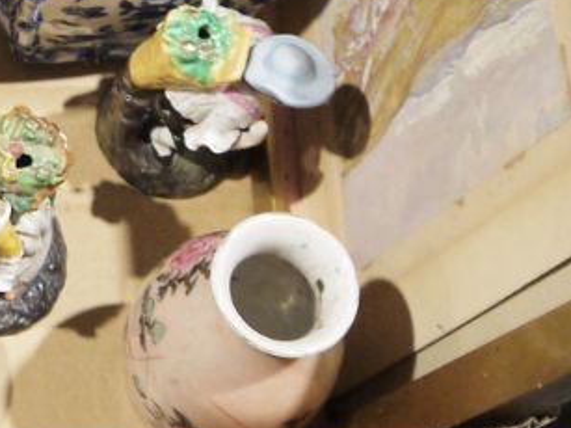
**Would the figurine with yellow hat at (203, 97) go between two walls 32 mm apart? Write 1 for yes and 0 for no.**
0

